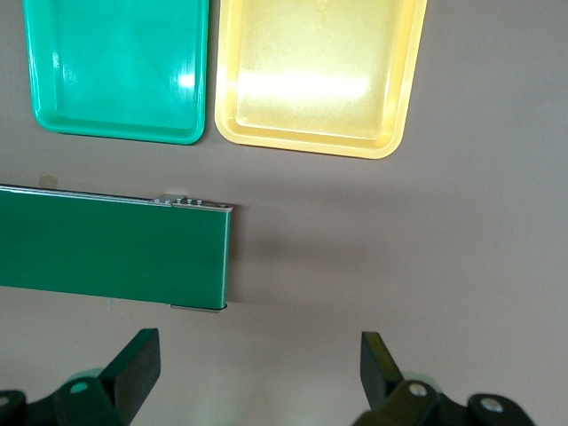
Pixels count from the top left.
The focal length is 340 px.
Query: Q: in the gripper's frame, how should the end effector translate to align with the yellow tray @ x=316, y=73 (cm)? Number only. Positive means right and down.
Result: (5.7, -22.2)
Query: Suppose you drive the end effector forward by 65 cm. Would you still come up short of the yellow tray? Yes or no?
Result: no
